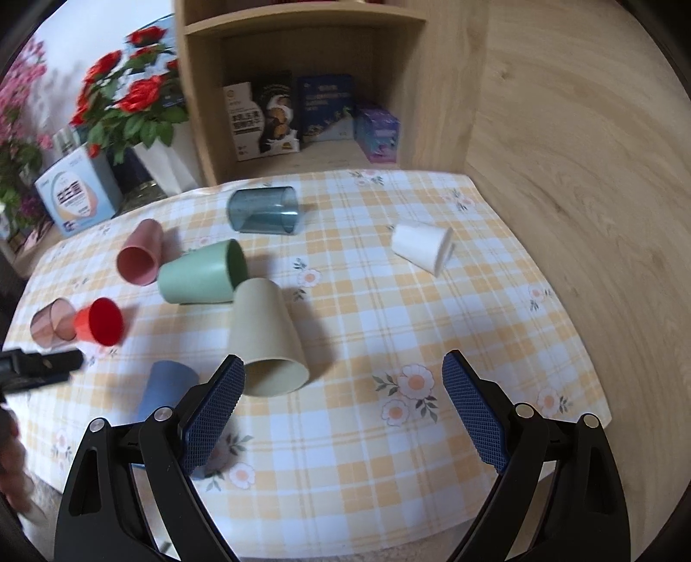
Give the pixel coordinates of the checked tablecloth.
(367,329)
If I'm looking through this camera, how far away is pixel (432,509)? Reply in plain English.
It's about 16.5 cm away.
